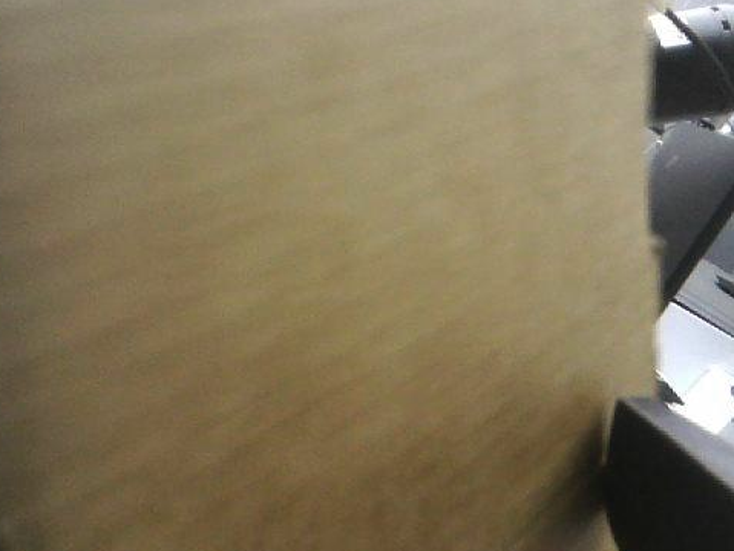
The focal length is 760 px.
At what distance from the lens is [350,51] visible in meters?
0.081

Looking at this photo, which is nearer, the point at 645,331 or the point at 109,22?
the point at 109,22

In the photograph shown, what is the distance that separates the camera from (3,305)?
65mm

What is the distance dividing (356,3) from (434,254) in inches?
1.19

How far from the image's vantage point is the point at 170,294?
0.072 m

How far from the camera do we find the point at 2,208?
6.3 centimetres

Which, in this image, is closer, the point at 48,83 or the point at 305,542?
the point at 48,83

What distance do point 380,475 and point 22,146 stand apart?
0.055 meters

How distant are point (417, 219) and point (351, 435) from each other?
2.6cm

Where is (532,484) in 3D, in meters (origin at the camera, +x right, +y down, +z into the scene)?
(0.023, 0.030, 0.111)

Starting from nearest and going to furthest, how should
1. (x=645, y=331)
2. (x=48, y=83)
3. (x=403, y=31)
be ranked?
(x=48, y=83)
(x=403, y=31)
(x=645, y=331)

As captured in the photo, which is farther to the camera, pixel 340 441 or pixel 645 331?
pixel 645 331

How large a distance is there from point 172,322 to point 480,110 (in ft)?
0.152

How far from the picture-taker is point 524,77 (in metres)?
0.099

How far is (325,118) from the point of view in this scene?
80mm

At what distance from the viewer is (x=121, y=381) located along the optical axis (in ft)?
0.231

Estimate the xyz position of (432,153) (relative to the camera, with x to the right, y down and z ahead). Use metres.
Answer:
(0.008, -0.014, 0.090)

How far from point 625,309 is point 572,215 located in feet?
0.071

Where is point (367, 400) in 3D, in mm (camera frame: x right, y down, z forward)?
(0, 15, 89)

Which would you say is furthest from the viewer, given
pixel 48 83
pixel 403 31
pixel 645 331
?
pixel 645 331

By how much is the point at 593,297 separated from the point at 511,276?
0.76 inches

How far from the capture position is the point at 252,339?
0.256 ft

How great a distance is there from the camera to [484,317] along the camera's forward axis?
10.0 centimetres
